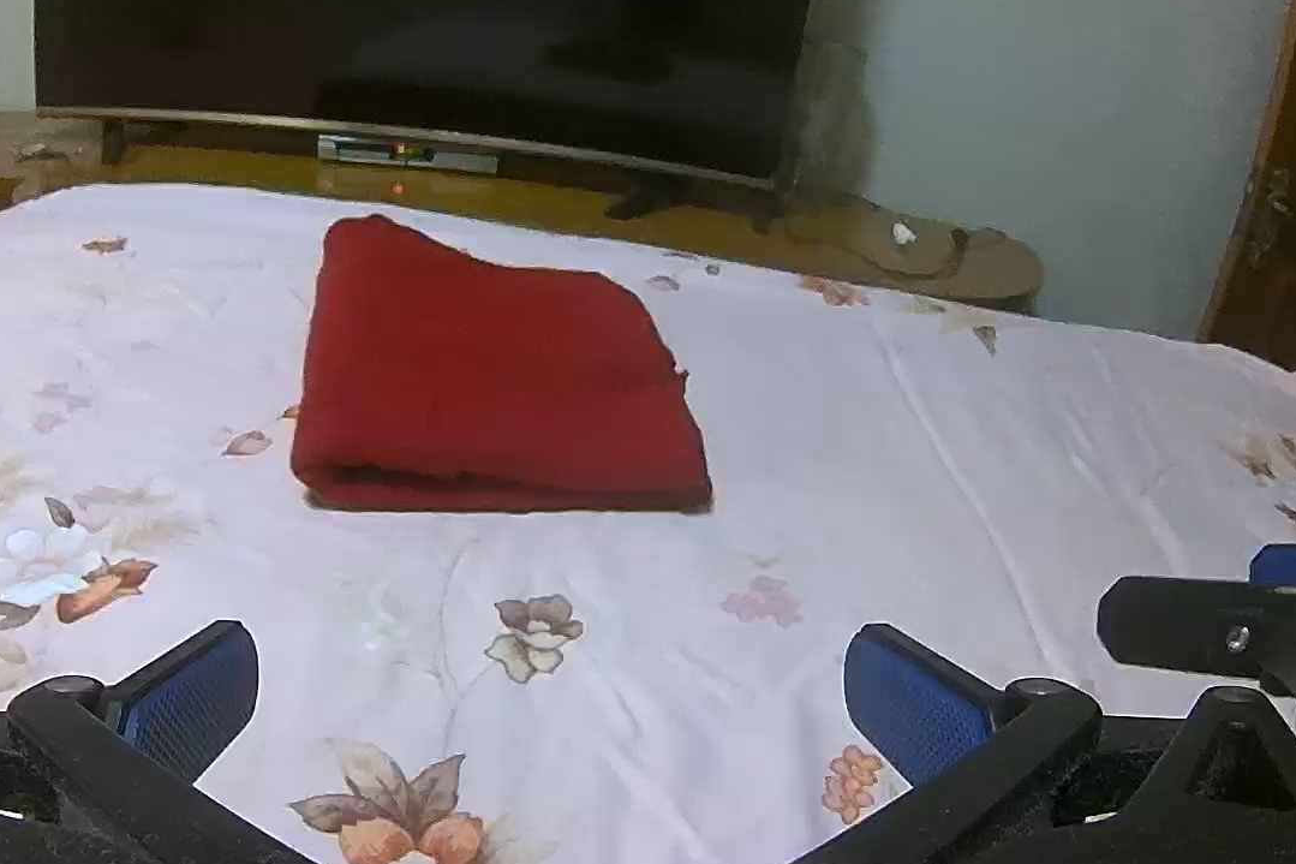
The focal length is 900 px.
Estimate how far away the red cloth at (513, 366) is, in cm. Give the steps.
True size ~ 20.6 cm
Edges: (305, 360), (678, 371)
Size in the image = sqrt((678 - 305)**2 + (371 - 360)**2) = 373 px
Depth = focal length * true size / size in the image = 900 * 20.6 / 373 = 49.7 cm
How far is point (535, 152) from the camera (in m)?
1.23
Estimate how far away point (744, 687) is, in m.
0.33
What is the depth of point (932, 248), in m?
1.26
